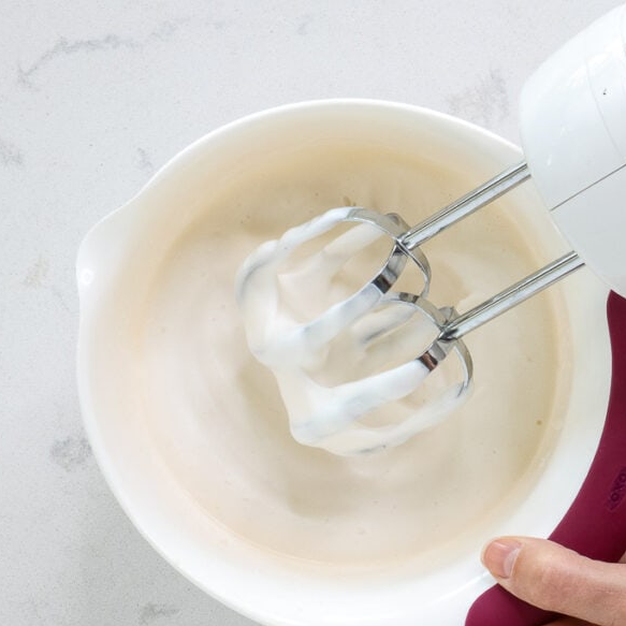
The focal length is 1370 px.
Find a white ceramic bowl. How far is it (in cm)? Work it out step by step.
Pixel: (239, 557)
Edge pixels: (134, 201), (534, 620)
Size in pixels = √((534 − 134)² + (620 − 201)²) = 579 px
Physical size ≈ 21.5 cm
Depth = focal length × physical size / size in pixels = 1370 × 21.5 / 579 = 50.9 cm
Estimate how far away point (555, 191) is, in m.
0.421
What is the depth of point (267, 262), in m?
0.511
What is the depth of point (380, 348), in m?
0.536
